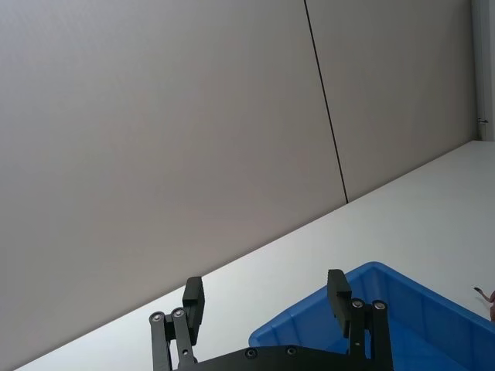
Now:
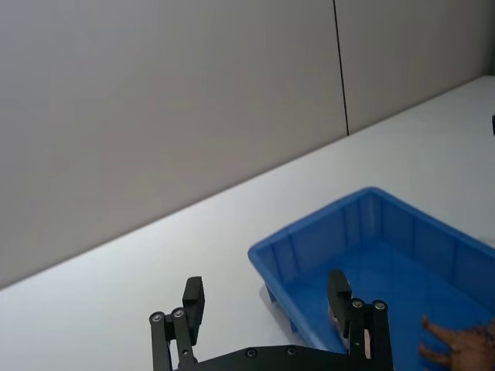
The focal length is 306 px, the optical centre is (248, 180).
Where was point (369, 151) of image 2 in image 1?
[369, 219]
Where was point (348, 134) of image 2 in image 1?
[347, 201]
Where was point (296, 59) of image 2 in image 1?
[291, 135]
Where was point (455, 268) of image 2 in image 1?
[475, 355]
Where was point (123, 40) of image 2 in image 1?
[127, 125]
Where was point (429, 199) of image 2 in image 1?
[436, 271]
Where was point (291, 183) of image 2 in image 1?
[293, 255]
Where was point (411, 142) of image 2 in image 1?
[410, 209]
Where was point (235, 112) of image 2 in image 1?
[234, 186]
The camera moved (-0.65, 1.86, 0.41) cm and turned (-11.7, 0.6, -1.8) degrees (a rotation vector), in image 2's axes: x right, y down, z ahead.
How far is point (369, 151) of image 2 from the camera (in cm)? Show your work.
Match in image 1: (369, 219)
Lens distortion: small
Corrected for the turn = (369, 219) rotated by (11.7, -0.6, 1.8) degrees = (364, 160)
Shift in y = 160 − 151 = 9 px, too small to triangulate
Depth by eye ≈ 59.1 cm
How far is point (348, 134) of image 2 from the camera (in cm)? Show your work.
Match in image 1: (347, 201)
Lens distortion: small
Corrected for the turn = (347, 201) rotated by (11.7, -0.6, 1.8) degrees = (344, 141)
Shift in y = 141 − 134 = 7 px, too small to triangulate
Depth by eye ≈ 68.0 cm
